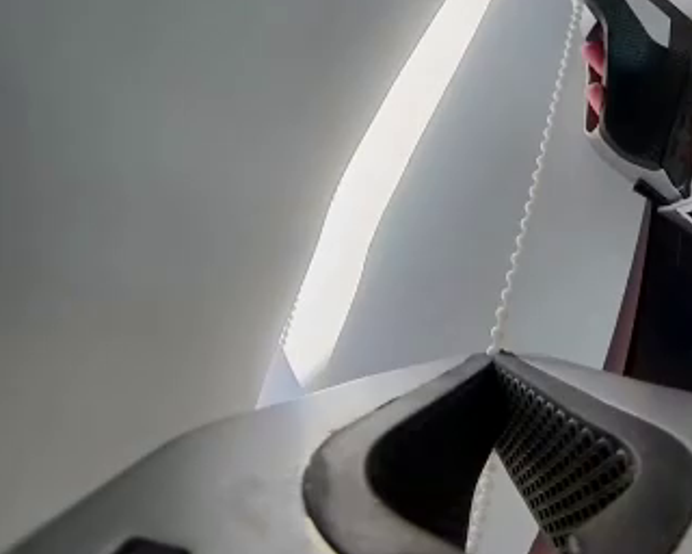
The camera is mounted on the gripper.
Between the spot at (546, 252) and the spot at (329, 94), the one that comes first in depth is the spot at (546, 252).
From the viewpoint of this photo, the spot at (303, 152) is 239 mm away.
Relative to the camera, the spot at (379, 325) sits at a depth of 228 mm.
The z-distance from the camera to the spot at (420, 61) is 222 mm.
The z-distance from the camera to the spot at (528, 48) is 193 mm.
The distance from the camera to the spot at (370, 55) is 231 mm.
The spot at (420, 61) and the spot at (546, 252) sit about 181 mm from each other.
